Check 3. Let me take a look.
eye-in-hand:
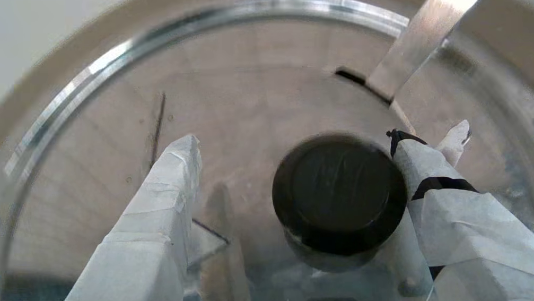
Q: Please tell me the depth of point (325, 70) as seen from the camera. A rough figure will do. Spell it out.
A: Seventeen centimetres.
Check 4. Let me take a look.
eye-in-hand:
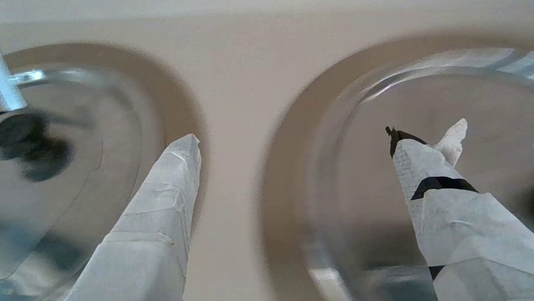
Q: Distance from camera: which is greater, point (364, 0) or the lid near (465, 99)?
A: Point (364, 0).
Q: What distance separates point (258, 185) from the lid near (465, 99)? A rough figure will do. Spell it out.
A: Eighteen centimetres.
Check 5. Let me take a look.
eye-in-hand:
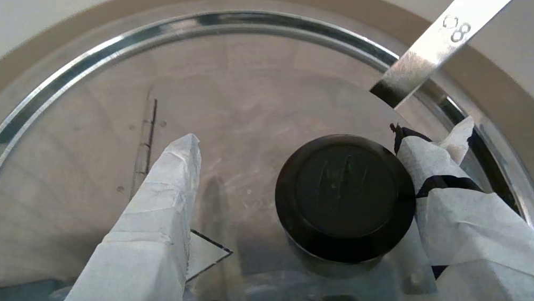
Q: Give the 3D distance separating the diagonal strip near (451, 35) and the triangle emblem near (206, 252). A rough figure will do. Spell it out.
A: Fourteen centimetres.
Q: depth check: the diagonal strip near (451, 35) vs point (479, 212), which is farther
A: The diagonal strip near (451, 35).
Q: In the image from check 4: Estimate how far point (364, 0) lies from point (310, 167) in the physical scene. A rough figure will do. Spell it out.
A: Nineteen centimetres.
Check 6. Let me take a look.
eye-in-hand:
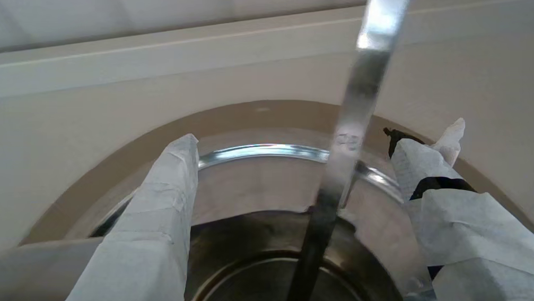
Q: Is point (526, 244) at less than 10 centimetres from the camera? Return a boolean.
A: True
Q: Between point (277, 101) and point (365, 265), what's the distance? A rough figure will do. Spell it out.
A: Twelve centimetres.
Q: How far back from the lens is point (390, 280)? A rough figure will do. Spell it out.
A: Eighteen centimetres.
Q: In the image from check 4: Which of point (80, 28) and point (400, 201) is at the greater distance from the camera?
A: Point (80, 28).
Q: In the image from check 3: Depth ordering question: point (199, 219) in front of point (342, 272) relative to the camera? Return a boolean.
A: False
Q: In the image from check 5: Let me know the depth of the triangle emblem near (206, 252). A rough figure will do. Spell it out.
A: Fourteen centimetres.
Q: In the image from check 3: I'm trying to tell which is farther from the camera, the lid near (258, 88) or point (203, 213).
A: The lid near (258, 88).
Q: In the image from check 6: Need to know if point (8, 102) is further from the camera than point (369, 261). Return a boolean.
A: True
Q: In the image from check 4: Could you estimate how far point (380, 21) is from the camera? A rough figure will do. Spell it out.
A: Thirty-two centimetres.
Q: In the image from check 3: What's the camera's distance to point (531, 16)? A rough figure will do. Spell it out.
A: Seventeen centimetres.
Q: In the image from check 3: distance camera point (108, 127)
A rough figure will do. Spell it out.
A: Eighteen centimetres.
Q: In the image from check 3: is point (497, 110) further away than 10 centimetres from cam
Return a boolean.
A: True
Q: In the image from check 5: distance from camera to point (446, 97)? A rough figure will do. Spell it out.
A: Eighteen centimetres.
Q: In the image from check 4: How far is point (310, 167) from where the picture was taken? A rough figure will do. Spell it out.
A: Twenty-four centimetres.
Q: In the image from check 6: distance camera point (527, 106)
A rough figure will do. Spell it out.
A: Twenty-four centimetres.
